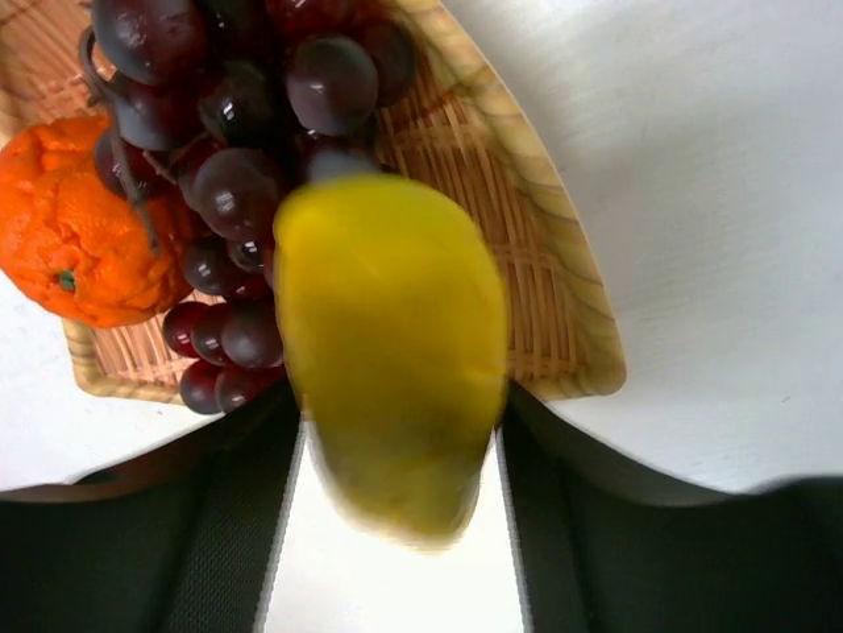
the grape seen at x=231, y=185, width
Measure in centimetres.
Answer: I'd put it at 2.0 centimetres.
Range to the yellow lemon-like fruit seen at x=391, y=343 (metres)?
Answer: Around 0.113 metres.
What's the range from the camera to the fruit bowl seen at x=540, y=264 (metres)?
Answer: That's 0.156 metres.
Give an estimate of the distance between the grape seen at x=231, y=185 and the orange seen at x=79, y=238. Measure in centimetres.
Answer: About 5.5 centimetres apart.
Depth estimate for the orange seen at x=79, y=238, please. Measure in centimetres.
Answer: Somewhere near 13.9 centimetres.
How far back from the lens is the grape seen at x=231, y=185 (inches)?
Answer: The depth is 4.6 inches.
